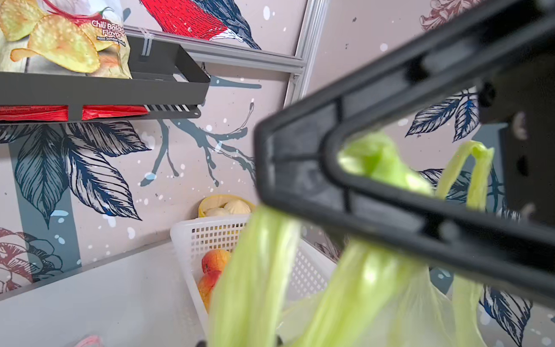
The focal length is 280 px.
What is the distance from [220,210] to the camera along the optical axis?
711 millimetres

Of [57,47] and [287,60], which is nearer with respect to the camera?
[57,47]

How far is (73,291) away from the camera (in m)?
0.464

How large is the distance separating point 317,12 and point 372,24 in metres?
0.143

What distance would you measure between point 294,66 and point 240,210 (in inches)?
14.95

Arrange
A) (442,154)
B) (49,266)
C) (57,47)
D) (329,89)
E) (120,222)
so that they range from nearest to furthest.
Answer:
(329,89)
(57,47)
(49,266)
(120,222)
(442,154)

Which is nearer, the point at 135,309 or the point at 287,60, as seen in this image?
the point at 135,309

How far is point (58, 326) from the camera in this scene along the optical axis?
40.2 centimetres

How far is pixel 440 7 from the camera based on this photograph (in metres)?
0.626

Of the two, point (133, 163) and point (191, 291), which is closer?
point (191, 291)

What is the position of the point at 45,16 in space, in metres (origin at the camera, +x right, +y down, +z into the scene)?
(-0.258, -0.164, 0.290)

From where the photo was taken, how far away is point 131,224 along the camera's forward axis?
0.620m

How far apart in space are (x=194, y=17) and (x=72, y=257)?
1.728 feet

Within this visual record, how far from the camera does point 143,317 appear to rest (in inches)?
18.23

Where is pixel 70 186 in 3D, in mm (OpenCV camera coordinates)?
(-399, 23, 494)

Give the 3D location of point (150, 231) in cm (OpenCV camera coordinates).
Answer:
(-31.9, 13.5, 66.4)

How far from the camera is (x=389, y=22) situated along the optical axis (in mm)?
685

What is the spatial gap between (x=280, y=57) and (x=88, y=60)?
0.483 m

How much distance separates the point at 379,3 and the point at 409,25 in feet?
0.275

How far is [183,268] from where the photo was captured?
45.3 cm

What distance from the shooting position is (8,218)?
42.7 cm

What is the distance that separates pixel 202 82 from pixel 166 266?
1.221 ft

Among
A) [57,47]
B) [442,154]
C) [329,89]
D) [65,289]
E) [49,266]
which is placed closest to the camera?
[329,89]
